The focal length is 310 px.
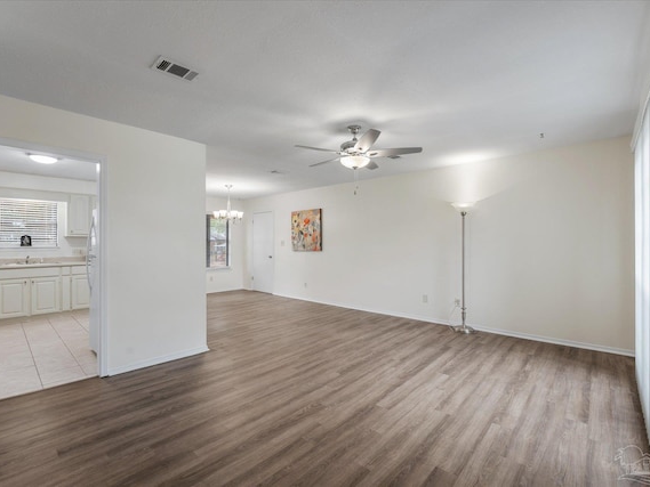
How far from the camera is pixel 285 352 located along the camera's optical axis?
3.65m

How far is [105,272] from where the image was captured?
2982 mm

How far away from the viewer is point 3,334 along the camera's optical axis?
426 centimetres

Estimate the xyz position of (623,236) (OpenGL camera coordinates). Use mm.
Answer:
(3411, 78, -3607)

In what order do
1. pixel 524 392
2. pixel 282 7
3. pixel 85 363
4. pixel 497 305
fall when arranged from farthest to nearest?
pixel 497 305
pixel 85 363
pixel 524 392
pixel 282 7

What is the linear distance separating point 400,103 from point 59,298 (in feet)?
21.8

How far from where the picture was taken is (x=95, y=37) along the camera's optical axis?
180cm

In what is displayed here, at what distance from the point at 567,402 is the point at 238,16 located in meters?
3.69

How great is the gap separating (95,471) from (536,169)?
17.5 feet

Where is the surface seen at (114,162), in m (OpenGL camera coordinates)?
(-2.13, 0.82, -3.05)

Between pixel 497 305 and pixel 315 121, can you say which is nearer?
pixel 315 121

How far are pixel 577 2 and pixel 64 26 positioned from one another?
2.80m

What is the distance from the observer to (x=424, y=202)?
5.20m

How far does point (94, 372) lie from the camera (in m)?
3.08

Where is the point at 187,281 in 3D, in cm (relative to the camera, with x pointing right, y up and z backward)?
(-163, -45, -360)

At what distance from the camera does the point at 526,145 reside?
3900 millimetres

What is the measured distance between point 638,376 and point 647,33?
2735 mm

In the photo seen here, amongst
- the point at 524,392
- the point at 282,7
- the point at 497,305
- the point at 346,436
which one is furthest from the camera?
the point at 497,305

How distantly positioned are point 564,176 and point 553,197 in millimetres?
286

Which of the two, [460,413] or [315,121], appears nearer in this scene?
[460,413]

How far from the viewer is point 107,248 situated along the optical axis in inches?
118

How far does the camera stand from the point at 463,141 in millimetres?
3741
